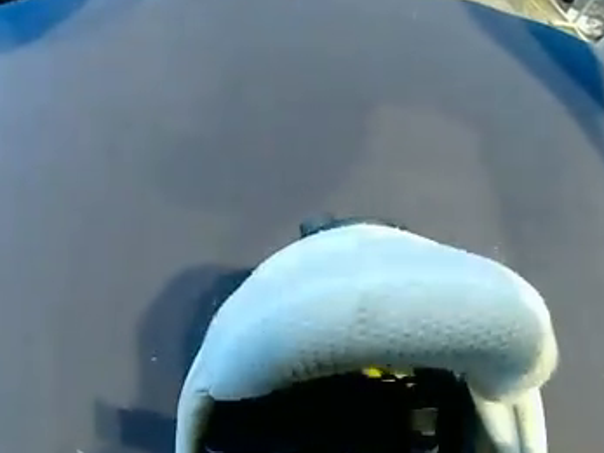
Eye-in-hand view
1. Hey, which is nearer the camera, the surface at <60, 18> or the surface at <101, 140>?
the surface at <101, 140>
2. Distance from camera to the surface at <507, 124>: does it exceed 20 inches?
no
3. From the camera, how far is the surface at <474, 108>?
approximately 7.5 inches
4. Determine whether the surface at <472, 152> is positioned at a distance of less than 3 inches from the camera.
no
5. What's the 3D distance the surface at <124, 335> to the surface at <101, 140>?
approximately 3.9 inches
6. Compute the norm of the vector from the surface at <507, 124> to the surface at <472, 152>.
approximately 1.5 inches
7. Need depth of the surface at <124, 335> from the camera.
approximately 5.5 inches
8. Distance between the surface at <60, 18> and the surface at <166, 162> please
approximately 6.8 inches
